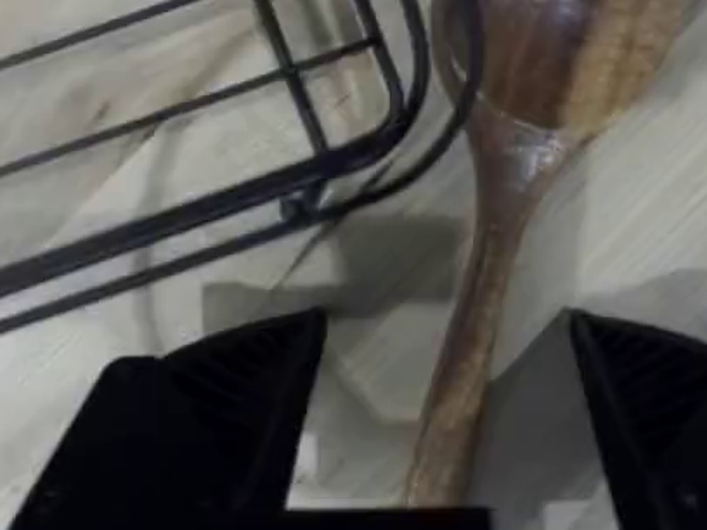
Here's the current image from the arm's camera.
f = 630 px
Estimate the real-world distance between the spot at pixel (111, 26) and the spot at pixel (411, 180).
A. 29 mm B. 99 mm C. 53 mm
B
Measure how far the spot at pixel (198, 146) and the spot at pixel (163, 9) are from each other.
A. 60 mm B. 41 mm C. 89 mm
B
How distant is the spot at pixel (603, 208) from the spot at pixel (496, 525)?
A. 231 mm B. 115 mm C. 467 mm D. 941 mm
B
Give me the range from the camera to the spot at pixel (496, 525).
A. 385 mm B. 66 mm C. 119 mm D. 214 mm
D
